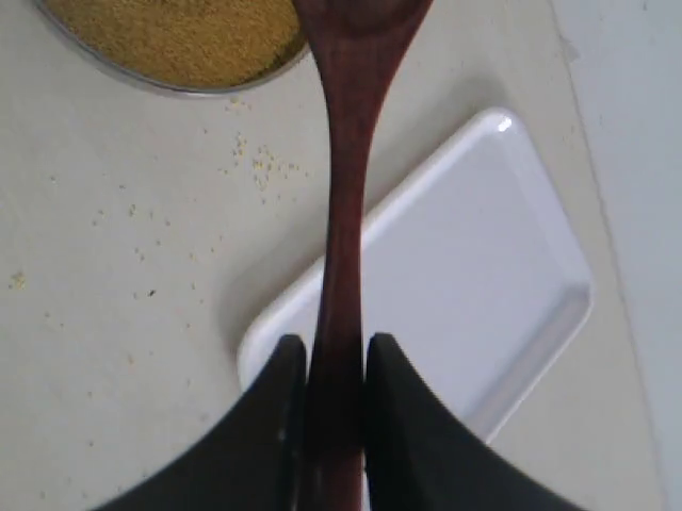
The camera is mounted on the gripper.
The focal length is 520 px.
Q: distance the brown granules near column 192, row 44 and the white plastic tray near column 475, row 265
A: approx. 0.244 meters
